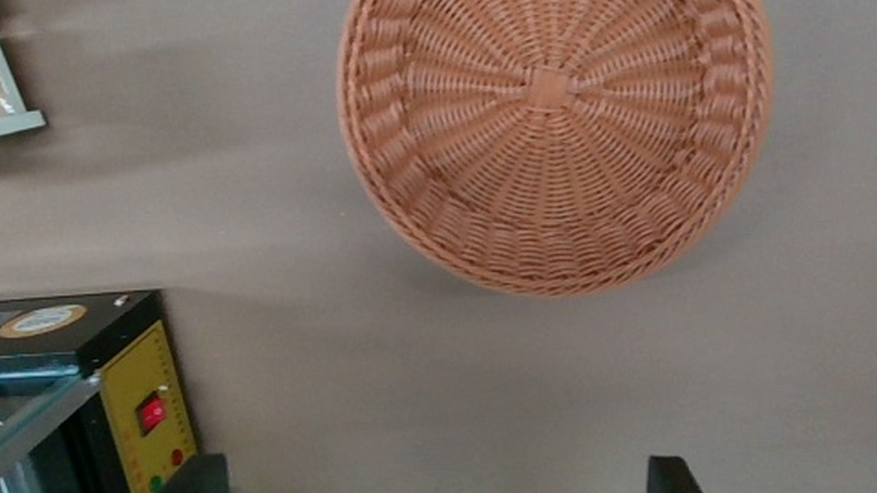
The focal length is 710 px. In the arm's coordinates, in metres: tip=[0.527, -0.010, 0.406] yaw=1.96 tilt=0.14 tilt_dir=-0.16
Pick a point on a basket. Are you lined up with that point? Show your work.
Basket: pixel (554, 75)
Spot straight below the gripper: (515, 163)
Error right in the picture ~ 0.029 m
Error up in the picture ~ 0.066 m
Picture right, in the arm's axes = (cos(yaw), sin(yaw)) = (cos(1.96), sin(1.96)) = (-0.379, 0.925)
Picture up, in the arm's axes = (-sin(yaw), cos(yaw)) = (-0.925, -0.379)
Move = error right * picture right + error up * picture up = 0.029 * (-0.379, 0.925) + 0.066 * (-0.925, -0.379) = (-0.072, 0.002) m
Target = tip + move = (0.527, -0.010) + (-0.072, 0.002) = (0.455, -0.008) m
Distance to move = sqrt((-0.072)**2 + 0.002**2) = 0.072 m
Lined up (within 0.02 m)? 0.072 >= 0.02, so no
